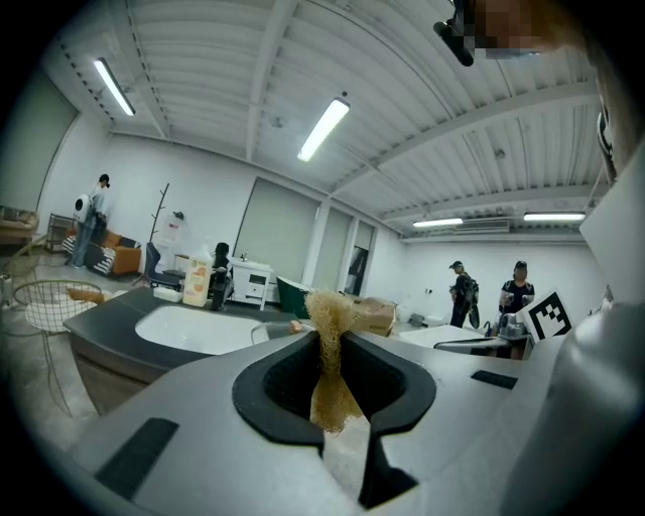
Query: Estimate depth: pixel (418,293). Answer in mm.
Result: 4223 mm.
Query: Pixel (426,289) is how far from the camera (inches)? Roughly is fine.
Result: Approximately 159 in.
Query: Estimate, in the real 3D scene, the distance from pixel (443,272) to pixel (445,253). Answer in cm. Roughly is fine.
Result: About 55 cm.
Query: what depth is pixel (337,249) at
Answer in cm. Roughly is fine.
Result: Looks like 395 cm.
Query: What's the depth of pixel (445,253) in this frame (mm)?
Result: Estimated at 3753 mm.
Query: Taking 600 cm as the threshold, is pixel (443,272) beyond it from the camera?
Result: no
